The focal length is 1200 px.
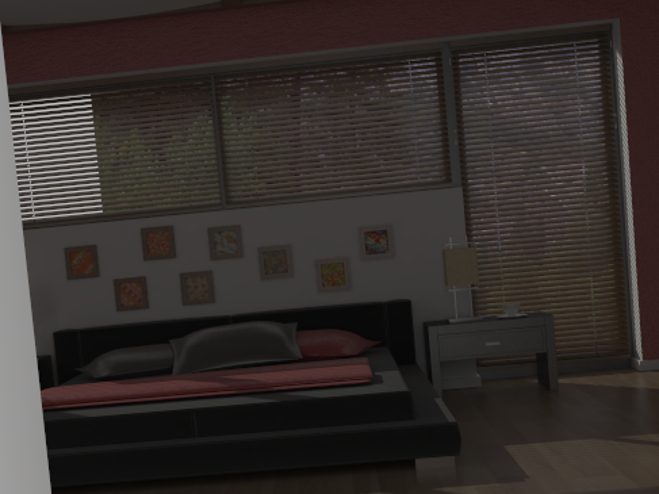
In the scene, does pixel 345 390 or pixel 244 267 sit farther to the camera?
pixel 244 267

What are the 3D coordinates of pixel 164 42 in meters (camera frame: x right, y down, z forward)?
(-1.01, -1.24, 7.38)

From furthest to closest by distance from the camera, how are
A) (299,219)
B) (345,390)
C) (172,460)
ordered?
1. (299,219)
2. (345,390)
3. (172,460)

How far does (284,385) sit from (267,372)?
38cm

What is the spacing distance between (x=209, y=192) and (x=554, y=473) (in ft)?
11.8

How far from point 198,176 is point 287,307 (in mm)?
1030

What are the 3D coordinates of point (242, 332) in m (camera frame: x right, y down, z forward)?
(-0.48, 0.47, 6.58)

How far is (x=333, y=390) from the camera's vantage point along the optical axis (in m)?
5.22

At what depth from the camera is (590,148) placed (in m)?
7.57

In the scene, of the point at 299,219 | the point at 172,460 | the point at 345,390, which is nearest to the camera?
the point at 172,460

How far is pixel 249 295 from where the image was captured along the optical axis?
23.9ft

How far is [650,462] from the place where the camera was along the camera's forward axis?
15.3 feet

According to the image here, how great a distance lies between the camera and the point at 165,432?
16.4ft

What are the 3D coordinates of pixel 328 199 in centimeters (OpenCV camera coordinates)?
(-1, -29, 760)

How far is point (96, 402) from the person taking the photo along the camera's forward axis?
17.5ft

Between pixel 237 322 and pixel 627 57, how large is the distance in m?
2.79

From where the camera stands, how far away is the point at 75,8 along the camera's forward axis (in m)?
6.47

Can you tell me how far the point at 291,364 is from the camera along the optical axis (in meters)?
6.05

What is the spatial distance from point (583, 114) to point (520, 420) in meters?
2.41

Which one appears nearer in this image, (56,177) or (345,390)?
(345,390)

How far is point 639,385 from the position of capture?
6787 millimetres

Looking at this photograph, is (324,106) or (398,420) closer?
(398,420)

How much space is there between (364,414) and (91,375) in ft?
6.83
